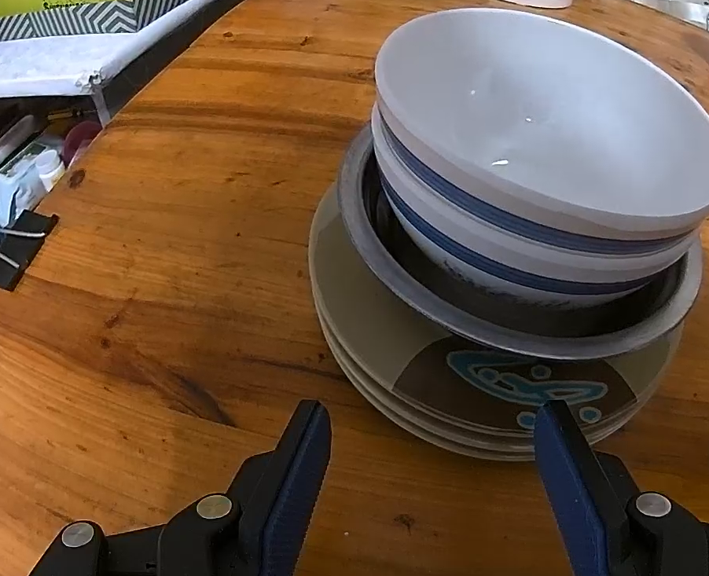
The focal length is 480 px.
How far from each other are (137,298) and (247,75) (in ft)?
0.627

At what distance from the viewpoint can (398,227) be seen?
0.462 feet

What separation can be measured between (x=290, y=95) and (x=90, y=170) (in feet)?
0.444

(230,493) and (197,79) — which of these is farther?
(197,79)

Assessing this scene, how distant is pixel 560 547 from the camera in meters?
0.138

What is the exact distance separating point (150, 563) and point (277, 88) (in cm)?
29.3

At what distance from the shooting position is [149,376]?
0.589ft

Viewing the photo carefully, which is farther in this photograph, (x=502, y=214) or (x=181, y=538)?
(x=502, y=214)

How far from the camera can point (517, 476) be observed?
6.08 inches

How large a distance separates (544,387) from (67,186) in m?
0.272

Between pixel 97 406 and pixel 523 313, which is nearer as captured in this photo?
pixel 523 313

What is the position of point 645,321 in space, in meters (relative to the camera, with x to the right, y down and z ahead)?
(0.083, 0.010, 0.121)

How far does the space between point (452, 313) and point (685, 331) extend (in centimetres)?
14.7

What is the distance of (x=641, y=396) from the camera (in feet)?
0.449

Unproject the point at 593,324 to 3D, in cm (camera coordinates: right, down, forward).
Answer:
(6.8, 1.1, 12.7)

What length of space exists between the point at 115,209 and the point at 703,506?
309 millimetres

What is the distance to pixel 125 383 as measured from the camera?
17.8 centimetres

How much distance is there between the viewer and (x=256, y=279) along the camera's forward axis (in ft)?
0.681

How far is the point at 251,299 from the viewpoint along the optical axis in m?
0.201

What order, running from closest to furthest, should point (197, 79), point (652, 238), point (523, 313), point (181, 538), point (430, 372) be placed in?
point (181, 538) → point (652, 238) → point (523, 313) → point (430, 372) → point (197, 79)

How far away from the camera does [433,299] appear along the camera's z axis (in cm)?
12.3

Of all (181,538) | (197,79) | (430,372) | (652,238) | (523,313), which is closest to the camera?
(181,538)

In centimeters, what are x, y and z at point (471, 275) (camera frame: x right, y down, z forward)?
(3.0, -0.3, 12.2)
